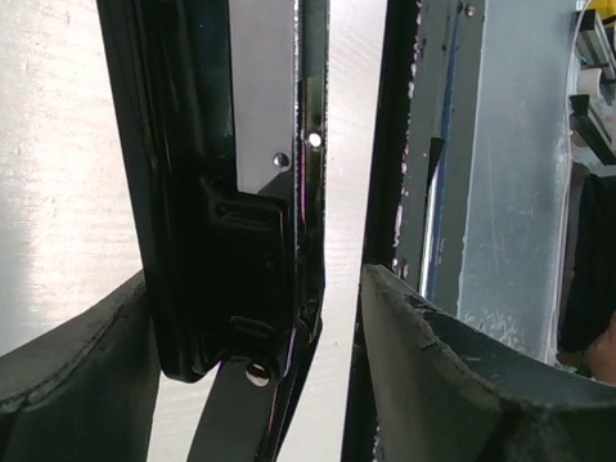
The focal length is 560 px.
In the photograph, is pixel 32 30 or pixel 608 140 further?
pixel 608 140

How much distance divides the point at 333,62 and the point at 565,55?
0.579 m

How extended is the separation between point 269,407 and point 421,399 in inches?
1.63

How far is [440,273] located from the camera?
1.405 feet

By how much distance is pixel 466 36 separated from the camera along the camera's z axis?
43.9 centimetres

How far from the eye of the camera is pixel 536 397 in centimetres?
6.6

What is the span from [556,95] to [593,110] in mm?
141

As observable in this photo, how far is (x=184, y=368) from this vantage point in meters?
0.121

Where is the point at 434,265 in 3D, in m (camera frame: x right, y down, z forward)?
(0.093, 0.025, 0.419)

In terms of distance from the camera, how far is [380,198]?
354mm

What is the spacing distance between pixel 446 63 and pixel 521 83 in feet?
0.690

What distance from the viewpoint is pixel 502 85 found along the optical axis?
530 mm

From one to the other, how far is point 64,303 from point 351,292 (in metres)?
0.188

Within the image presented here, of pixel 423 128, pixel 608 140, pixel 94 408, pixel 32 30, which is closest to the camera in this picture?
pixel 94 408

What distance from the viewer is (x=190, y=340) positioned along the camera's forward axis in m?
0.120

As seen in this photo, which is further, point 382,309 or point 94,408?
point 382,309

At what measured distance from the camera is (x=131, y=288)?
0.120 m

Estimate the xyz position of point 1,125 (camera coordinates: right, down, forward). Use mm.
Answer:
(-88, -30, 153)

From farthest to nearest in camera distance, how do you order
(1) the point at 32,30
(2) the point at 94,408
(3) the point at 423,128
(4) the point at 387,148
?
1. (3) the point at 423,128
2. (4) the point at 387,148
3. (1) the point at 32,30
4. (2) the point at 94,408

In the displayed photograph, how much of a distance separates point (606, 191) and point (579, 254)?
14.9 cm

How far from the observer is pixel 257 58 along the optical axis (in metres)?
0.096

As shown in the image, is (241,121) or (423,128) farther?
(423,128)

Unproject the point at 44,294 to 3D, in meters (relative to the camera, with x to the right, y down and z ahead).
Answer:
(-0.082, 0.020, 0.168)
